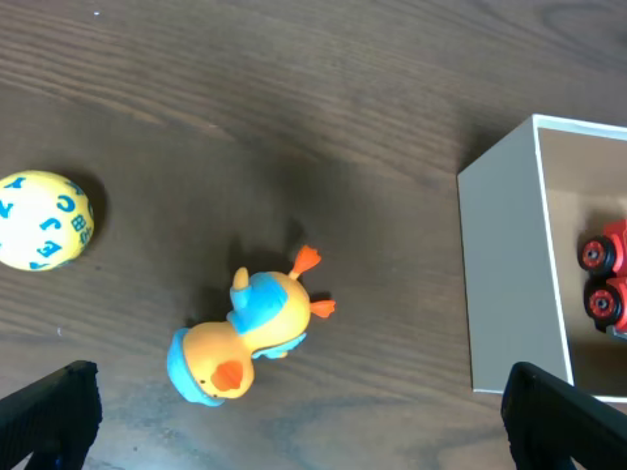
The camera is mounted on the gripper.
If image x increased to the left instead, would the x of the ball minus the x of the orange-and-yellow duck toy be positive or negative?
A) negative B) positive
Answer: B
In a swap of the orange-and-yellow duck toy and the ball, is the ball's trip across the image toward the left or right?
A) right B) left
Answer: A
